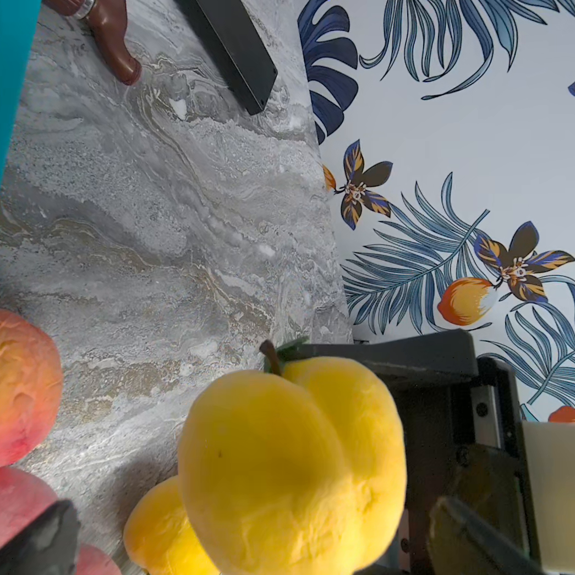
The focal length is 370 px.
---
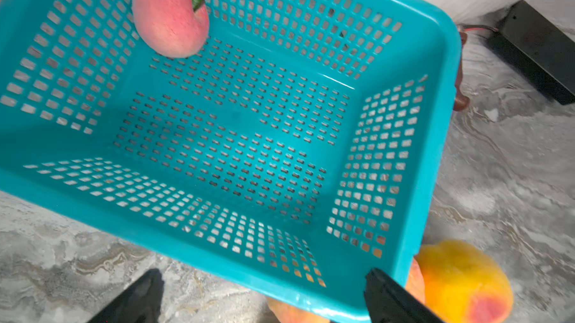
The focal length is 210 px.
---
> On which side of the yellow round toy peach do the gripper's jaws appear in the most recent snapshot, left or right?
Left.
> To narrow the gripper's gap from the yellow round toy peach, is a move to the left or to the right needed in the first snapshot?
Left.
